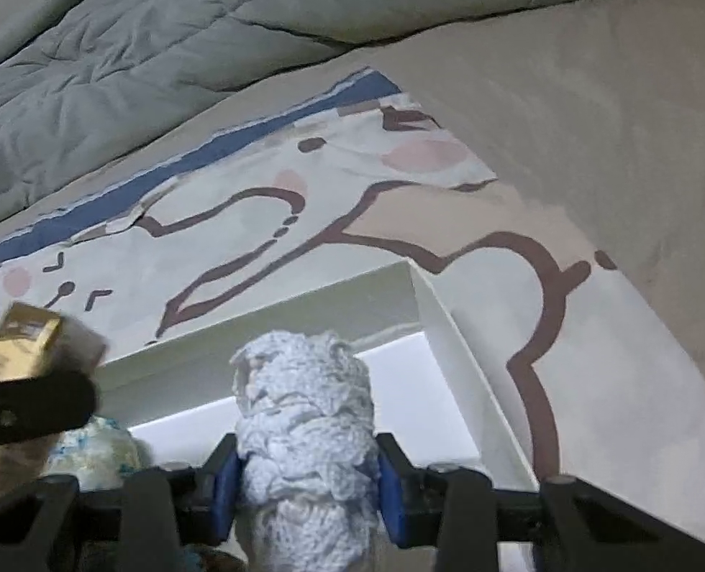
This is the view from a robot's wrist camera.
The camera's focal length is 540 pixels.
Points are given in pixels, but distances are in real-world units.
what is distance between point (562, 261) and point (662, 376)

About 8.0 centimeters apart.

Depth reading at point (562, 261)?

26.1 centimeters.

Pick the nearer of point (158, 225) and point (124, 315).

Point (124, 315) is closer to the camera.

